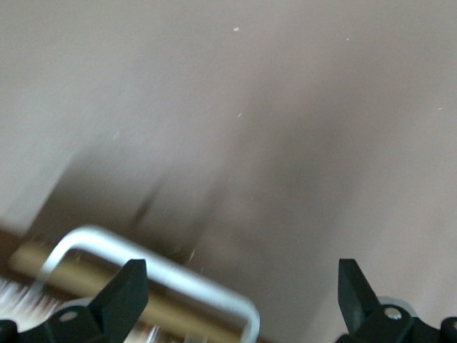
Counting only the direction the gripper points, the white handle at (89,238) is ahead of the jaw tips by 10.6 cm.
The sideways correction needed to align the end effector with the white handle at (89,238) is 13.6 cm to the left.
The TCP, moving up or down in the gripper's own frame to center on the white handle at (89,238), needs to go 2.2 cm down.
